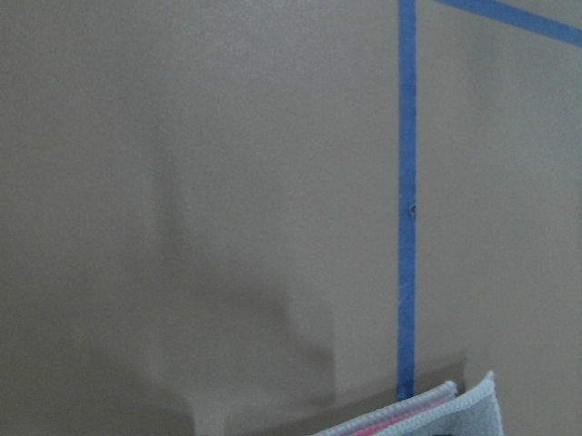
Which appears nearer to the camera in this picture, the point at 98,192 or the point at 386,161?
the point at 98,192

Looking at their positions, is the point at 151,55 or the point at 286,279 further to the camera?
the point at 286,279

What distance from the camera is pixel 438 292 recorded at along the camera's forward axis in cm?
20.2

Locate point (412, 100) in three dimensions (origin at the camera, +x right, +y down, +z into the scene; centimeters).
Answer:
(5.6, -5.5, 19.5)

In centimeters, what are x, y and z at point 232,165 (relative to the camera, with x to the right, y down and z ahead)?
(-2.2, -2.0, 15.8)

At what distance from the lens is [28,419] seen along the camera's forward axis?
0.130 meters

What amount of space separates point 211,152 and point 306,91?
48 mm

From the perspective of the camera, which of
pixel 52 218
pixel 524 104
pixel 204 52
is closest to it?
pixel 52 218

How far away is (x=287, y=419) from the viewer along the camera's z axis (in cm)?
16.6

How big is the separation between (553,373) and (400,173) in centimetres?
15.8

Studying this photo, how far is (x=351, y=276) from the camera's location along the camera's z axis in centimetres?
18.0

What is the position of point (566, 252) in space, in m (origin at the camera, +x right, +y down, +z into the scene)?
(0.162, 0.019, 0.247)

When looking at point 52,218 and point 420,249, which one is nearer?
point 52,218

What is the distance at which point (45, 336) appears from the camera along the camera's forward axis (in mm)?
132

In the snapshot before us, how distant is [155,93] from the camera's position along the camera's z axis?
146 millimetres

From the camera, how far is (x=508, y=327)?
224 mm

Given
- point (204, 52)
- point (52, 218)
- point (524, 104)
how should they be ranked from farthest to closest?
point (524, 104)
point (204, 52)
point (52, 218)

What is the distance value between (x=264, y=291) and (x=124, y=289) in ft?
0.166

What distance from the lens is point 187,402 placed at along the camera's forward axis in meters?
0.150

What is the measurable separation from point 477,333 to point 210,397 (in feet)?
0.452

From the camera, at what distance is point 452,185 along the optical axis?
20.6cm

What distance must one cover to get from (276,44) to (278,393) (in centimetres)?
13.7
